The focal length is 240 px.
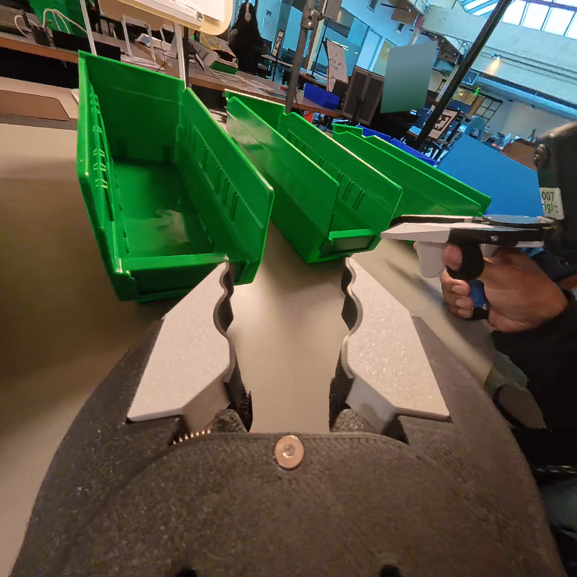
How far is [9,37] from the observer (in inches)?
37.81

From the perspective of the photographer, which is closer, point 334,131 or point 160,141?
point 160,141

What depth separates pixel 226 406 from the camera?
2.88 inches

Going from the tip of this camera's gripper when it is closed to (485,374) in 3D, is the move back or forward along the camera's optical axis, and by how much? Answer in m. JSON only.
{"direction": "forward", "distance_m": 0.104}

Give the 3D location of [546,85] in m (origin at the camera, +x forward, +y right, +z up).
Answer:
(4.319, 4.603, 3.627)

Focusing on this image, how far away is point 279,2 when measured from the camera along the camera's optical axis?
14.974 feet

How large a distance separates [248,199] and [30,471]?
19.5 cm

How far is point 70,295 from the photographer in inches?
7.03

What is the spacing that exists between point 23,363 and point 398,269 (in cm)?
38.7

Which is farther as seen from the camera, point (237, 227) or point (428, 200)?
point (428, 200)

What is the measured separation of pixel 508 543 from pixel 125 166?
42.3 centimetres

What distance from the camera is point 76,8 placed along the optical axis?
1217mm

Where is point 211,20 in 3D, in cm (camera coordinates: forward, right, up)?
(45.9, -14.6, 50.8)

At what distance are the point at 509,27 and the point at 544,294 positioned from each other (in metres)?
7.353

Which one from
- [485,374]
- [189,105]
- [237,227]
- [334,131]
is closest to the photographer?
[237,227]

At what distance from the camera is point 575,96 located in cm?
415.4

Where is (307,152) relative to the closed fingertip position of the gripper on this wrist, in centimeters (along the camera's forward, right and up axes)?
(22.4, 2.9, 19.6)

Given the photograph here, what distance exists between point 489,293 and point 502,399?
145 mm

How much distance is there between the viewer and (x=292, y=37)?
4.683 meters

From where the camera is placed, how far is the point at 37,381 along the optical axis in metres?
0.138

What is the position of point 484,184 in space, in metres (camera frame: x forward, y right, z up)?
(0.752, 0.608, 0.324)

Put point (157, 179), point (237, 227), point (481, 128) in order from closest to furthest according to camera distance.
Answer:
point (237, 227)
point (157, 179)
point (481, 128)

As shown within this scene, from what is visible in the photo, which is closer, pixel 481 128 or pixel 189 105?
pixel 189 105

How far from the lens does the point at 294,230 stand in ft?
0.978

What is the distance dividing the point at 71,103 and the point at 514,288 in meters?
0.686

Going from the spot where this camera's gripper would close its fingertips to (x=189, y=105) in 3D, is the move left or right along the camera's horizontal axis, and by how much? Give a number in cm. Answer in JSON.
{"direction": "left", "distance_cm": 11.8}

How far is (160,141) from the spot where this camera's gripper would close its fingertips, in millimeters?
318
